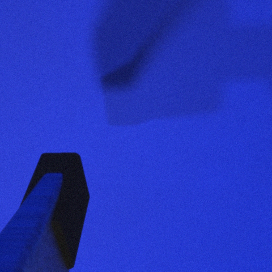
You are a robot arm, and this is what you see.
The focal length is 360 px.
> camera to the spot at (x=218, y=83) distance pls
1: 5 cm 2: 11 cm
2
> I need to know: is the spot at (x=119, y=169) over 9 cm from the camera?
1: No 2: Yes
2
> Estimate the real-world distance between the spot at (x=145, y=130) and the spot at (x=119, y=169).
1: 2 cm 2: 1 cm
1
